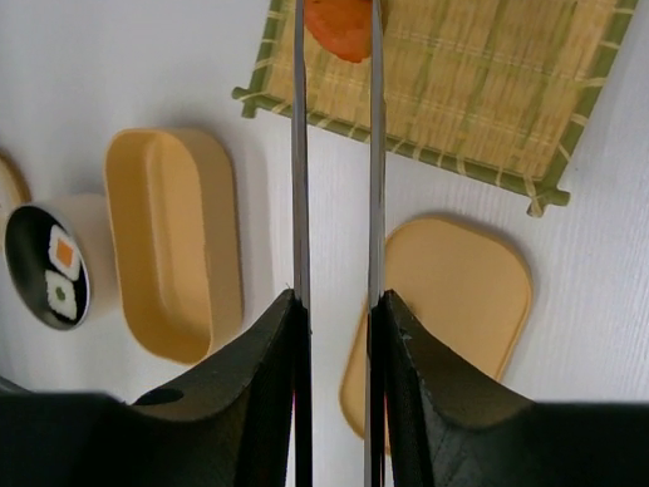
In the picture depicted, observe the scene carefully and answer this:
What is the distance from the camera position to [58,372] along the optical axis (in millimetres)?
588

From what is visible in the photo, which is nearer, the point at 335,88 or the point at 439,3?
the point at 439,3

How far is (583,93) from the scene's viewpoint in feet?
0.80

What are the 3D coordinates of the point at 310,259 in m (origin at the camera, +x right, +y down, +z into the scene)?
(-0.010, 0.012, 0.369)

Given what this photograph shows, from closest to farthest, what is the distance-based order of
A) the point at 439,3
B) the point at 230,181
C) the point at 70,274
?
the point at 439,3 < the point at 230,181 < the point at 70,274

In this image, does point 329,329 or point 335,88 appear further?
point 329,329

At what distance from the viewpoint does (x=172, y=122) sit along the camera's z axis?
0.40 metres

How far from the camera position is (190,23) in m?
0.37

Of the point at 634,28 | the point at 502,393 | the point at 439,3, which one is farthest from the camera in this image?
the point at 439,3

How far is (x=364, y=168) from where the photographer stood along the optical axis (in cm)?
32.9

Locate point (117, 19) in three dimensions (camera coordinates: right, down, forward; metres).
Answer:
(-0.169, -0.183, 0.403)

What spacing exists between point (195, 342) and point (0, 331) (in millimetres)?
351

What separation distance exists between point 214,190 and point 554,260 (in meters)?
0.24

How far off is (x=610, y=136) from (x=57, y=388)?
0.63m

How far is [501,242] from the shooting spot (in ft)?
0.96

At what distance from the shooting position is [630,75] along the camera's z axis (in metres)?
0.24

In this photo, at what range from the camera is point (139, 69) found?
0.41 metres

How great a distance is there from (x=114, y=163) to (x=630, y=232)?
0.37 m

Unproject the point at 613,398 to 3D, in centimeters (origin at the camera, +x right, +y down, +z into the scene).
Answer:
(17.4, 9.3, 28.7)

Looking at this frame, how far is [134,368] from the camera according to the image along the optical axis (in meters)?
0.51

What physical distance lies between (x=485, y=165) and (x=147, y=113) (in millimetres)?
283

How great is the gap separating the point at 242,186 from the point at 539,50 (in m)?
0.23

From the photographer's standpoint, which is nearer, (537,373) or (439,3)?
(439,3)
